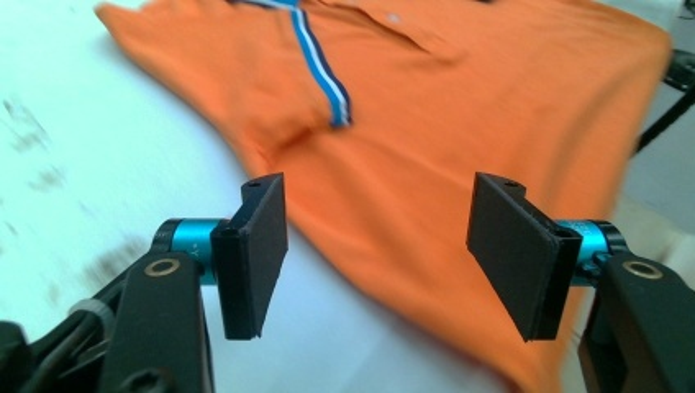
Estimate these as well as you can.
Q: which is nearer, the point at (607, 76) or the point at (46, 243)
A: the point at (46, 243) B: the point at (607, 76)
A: A: the point at (46, 243)
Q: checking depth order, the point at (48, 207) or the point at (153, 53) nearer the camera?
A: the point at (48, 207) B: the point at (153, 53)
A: A: the point at (48, 207)
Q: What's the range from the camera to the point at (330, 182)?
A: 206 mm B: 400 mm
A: A: 206 mm
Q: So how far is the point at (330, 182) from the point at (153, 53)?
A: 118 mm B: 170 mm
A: B: 170 mm
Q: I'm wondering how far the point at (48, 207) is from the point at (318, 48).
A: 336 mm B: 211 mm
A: B: 211 mm
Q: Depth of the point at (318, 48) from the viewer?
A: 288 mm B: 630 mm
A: A: 288 mm
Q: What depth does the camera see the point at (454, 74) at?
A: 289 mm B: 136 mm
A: A: 289 mm
